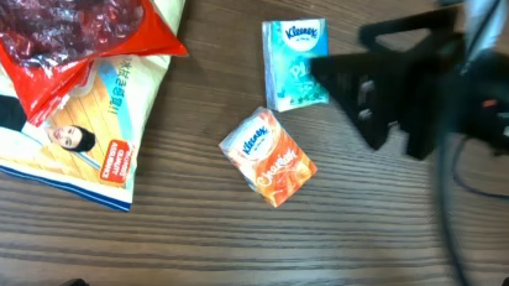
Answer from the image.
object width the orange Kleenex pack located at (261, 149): 5.0 centimeters
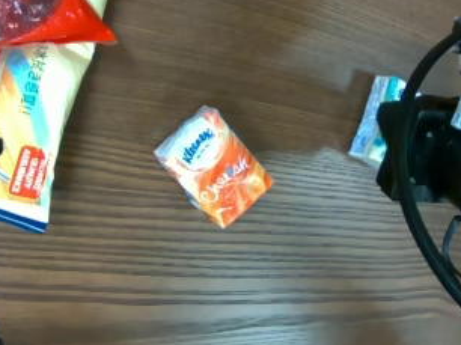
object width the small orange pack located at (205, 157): 5.0 centimeters
